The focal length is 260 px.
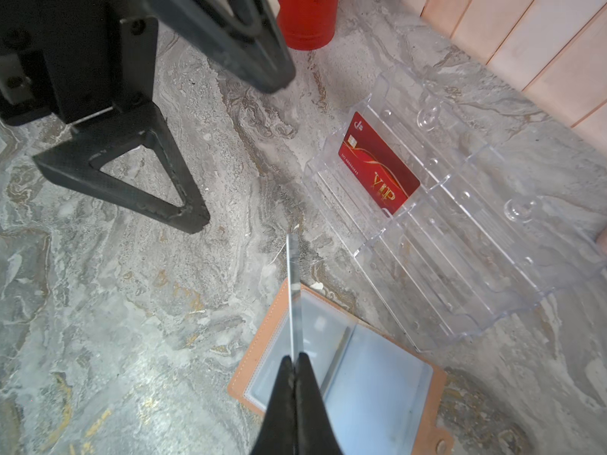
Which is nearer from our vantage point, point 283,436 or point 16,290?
point 283,436

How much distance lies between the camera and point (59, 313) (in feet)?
0.772

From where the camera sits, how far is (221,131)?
0.317 meters

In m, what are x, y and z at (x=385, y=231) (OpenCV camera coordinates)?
(0.088, 0.004, 0.277)

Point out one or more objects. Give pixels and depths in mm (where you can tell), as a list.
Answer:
- teal credit card (293, 295)
- card holder (360, 366): 221 mm
- clear acrylic rack (458, 252)

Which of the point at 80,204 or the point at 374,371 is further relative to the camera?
the point at 80,204

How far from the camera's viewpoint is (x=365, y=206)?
0.940 feet

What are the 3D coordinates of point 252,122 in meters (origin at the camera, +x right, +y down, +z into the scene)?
(-0.067, -0.126, 0.324)

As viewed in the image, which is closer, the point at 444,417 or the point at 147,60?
the point at 147,60

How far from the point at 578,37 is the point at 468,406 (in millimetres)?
413

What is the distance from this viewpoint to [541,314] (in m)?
0.251

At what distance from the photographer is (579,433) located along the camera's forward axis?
21.8cm

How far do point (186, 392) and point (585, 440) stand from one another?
1.088 ft

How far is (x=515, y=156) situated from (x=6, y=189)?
1.963 feet

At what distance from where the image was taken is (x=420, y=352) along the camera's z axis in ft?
0.778

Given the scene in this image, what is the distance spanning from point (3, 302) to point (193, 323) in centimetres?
18.7

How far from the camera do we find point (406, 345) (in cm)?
23.9

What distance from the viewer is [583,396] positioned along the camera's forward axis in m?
0.228
